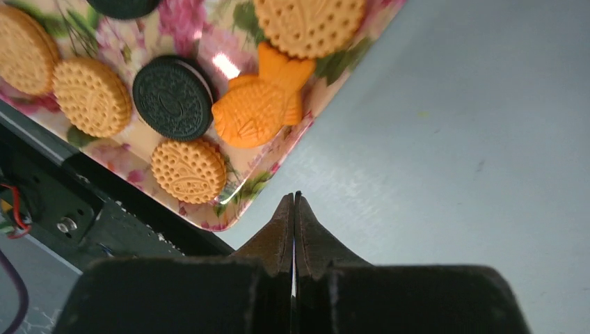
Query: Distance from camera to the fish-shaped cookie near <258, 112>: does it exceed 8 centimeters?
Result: yes
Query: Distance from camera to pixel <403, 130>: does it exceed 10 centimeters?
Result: yes
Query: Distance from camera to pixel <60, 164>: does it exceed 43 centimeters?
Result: no
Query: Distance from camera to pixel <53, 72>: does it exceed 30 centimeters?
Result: no
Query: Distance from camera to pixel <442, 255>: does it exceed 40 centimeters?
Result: no
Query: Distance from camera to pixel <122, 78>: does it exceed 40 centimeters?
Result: no
